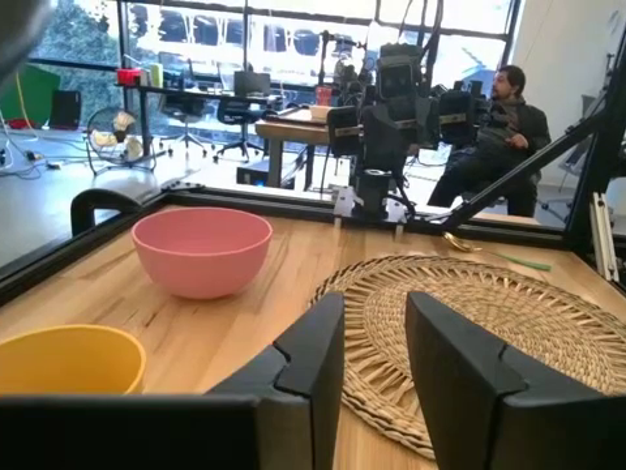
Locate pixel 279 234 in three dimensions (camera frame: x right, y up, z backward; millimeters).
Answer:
(-54, 1, -706)

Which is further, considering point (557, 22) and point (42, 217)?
point (557, 22)

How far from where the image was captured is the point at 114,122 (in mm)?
4701

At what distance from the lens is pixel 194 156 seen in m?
4.904

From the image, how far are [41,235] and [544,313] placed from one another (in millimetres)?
3131

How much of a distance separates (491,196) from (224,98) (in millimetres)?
4110

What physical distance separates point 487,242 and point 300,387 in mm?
744

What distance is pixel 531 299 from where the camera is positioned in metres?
0.533

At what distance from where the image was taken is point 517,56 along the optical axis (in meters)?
3.628

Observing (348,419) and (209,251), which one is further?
(209,251)

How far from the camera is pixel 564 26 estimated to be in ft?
11.380

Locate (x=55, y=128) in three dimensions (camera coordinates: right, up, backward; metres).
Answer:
(-2.971, 1.230, -5.051)

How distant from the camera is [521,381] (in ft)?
0.196

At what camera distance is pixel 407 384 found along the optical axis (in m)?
0.367

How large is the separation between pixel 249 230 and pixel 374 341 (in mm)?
230

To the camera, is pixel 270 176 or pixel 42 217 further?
pixel 42 217

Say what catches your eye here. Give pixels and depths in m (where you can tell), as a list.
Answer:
- spoon (461, 244): 0.703 m
- person (513, 111)

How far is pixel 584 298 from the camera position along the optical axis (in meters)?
0.555
